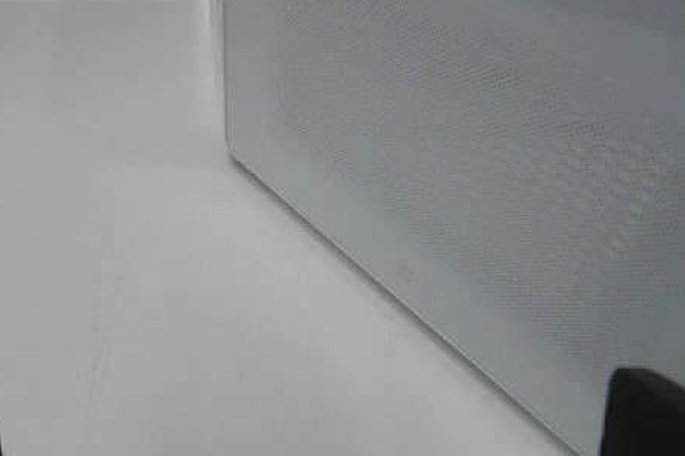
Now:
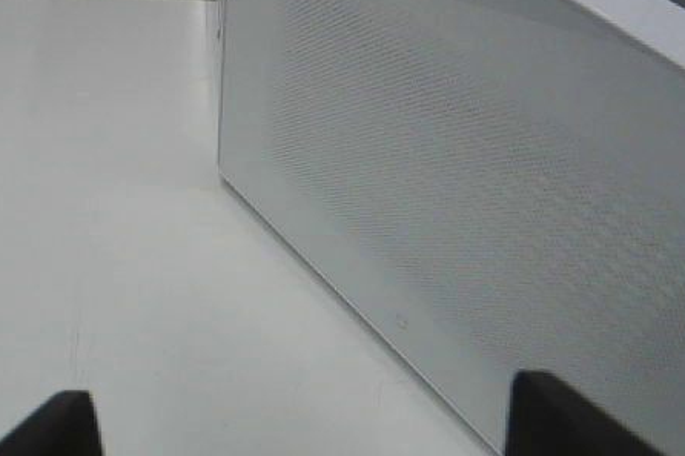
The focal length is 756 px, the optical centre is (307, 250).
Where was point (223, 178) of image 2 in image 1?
[232, 157]
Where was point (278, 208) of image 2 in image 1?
[285, 177]
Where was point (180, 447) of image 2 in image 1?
[198, 399]
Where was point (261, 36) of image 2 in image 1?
[259, 5]
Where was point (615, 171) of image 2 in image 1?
[591, 82]
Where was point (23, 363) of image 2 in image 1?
[47, 329]
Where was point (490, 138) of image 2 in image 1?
[475, 71]
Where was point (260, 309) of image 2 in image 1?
[271, 273]
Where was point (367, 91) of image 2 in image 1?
[360, 43]
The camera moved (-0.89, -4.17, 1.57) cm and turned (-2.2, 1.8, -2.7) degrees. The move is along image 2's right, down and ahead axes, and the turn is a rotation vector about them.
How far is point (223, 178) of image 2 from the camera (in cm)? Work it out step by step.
Same point in image 1: (232, 157)
Lens distortion: small
Corrected for the turn = (232, 157) rotated by (2.2, -1.8, 2.7) degrees = (213, 123)
Shift in y = 123 - 178 = -55 px
Pixels from centre = 123 - 250 = -127 px
Depth = (focal length × move down - pixels from centre × move ahead) / shift = (756 × (-4.17) - (-127) × 1.57) / (-55) = (-3152.52 - (-199.39)) / (-55) = -2953.13 / (-55) = 53.7 cm
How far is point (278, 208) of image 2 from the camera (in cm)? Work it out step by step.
Same point in image 1: (285, 177)
Lens distortion: small
Corrected for the turn = (285, 177) rotated by (2.2, -1.8, 2.7) degrees = (265, 146)
Shift in y = 146 - 208 = -62 px
Pixels from centre = 146 - 250 = -104 px
Depth = (focal length × move down - pixels from centre × move ahead) / shift = (756 × (-4.17) - (-104) × 1.57) / (-62) = (-3152.52 - (-163.28)) / (-62) = -2989.24 / (-62) = 48.2 cm
